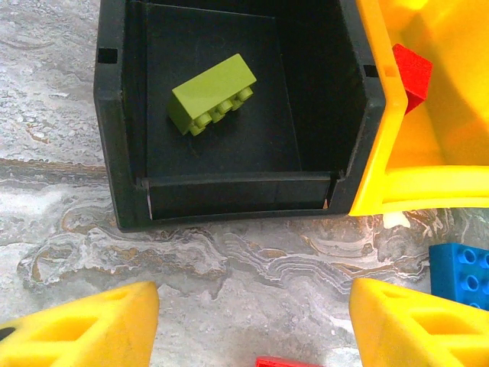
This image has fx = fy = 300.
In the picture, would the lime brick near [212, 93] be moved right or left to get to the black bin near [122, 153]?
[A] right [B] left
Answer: B
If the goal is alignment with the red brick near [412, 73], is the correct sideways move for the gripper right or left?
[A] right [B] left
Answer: A
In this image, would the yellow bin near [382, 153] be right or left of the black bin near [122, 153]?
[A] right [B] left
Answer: A
